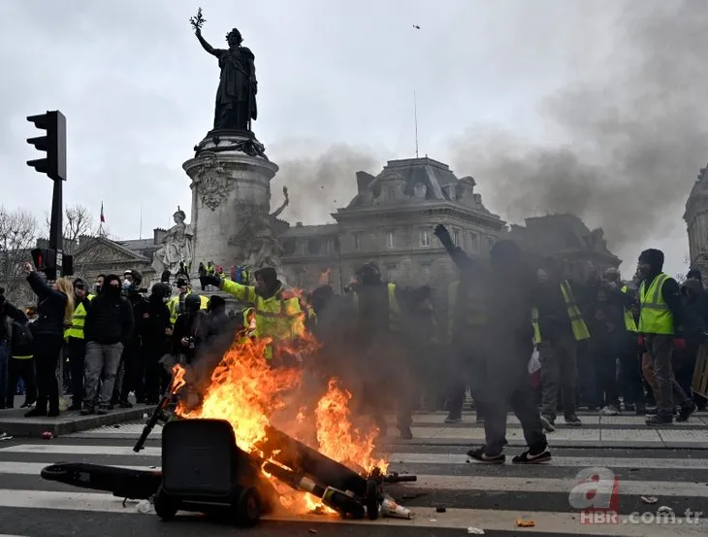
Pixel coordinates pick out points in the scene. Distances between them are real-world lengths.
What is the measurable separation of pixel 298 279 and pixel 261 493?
62.3ft

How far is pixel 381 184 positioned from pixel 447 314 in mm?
28683

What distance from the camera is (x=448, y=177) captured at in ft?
85.5

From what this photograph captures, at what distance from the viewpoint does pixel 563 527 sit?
13.3 feet

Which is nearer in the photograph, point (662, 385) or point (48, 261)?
point (662, 385)

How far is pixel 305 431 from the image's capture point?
4.96 metres

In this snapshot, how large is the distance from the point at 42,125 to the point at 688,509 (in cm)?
1002

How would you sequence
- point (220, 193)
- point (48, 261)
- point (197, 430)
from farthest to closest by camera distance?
point (220, 193) → point (48, 261) → point (197, 430)

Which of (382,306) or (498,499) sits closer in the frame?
(498,499)

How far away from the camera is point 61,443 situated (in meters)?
7.83

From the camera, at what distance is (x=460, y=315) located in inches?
253

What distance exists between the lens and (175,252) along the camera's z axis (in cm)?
2403

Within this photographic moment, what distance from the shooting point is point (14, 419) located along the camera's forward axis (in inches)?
350

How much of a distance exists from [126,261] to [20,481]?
66.1 meters

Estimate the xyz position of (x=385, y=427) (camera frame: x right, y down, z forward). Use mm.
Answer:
(288, 1454, 6309)

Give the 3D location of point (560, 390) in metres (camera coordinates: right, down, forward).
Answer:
(2.95, 1.75, 9.88)

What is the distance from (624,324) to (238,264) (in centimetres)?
1511

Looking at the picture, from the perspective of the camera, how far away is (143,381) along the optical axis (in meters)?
11.8

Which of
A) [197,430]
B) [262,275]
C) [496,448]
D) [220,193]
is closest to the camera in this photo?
[197,430]

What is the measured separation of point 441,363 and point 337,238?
1722 centimetres

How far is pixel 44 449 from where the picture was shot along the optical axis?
7.45 metres

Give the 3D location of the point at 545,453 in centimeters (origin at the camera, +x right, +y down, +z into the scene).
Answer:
(165, 160, 595)

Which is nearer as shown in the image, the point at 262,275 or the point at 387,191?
the point at 262,275
